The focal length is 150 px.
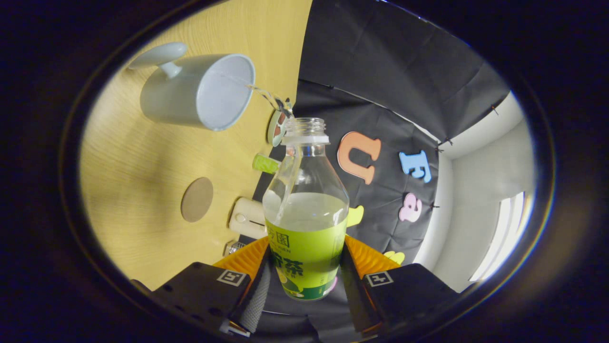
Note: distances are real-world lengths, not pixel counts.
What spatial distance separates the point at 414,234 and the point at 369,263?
47.99 inches

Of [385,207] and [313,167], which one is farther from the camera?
[385,207]

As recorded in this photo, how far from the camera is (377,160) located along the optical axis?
86.3 centimetres

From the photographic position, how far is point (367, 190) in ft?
2.739

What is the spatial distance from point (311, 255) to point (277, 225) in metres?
0.034

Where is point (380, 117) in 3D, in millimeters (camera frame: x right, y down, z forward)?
(484, -439, 890)

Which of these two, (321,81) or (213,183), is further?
(321,81)

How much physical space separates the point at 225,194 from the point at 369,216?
76.6 cm

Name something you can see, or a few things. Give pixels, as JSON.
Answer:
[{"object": "cup", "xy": [200, 93]}, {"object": "tabletop", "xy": [138, 166]}]

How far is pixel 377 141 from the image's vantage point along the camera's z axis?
874mm

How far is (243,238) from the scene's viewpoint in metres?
0.664

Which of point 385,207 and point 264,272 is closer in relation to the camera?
point 264,272

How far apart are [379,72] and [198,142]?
3.260 ft

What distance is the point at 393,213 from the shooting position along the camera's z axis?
0.863 m

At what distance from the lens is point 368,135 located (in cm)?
86.4

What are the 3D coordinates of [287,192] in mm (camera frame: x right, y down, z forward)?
(-13, 13, 93)

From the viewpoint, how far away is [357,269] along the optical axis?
77 millimetres

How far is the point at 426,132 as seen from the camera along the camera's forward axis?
97.9 centimetres
